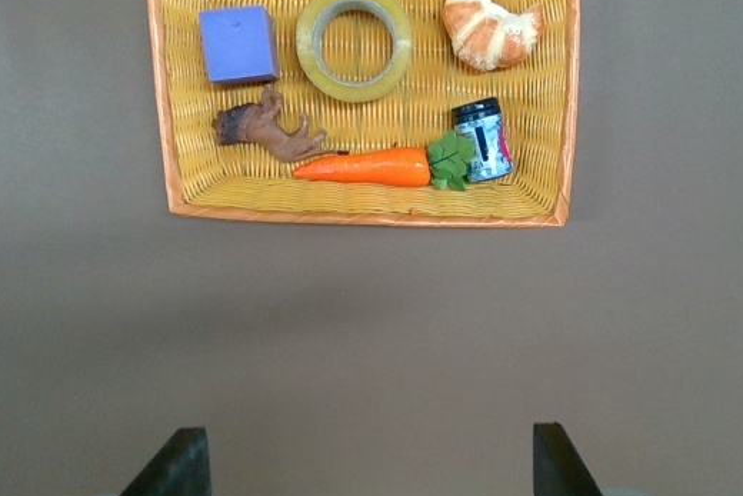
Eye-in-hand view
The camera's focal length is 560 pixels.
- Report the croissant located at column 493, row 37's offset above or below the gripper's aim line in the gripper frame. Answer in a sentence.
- The up/down offset of the croissant located at column 493, row 37 from the tool axis, in the gripper's own frame, is 20.2 cm up.
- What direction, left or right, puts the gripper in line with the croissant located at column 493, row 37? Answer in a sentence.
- To bring the tool in line with the croissant located at column 493, row 37, nudge it right.
